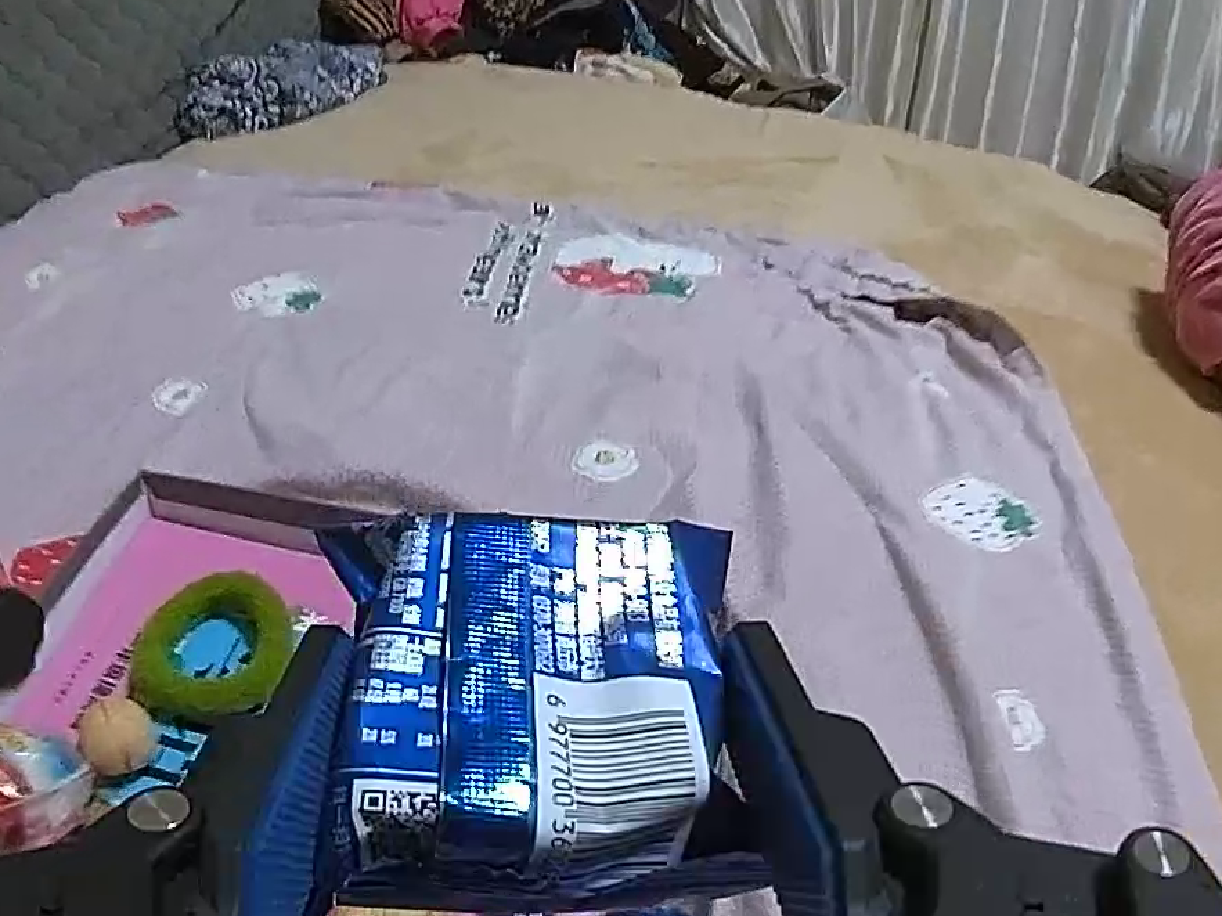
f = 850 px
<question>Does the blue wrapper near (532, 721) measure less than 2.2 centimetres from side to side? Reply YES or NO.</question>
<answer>NO</answer>
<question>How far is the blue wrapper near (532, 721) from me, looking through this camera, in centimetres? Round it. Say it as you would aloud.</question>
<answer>Ten centimetres</answer>
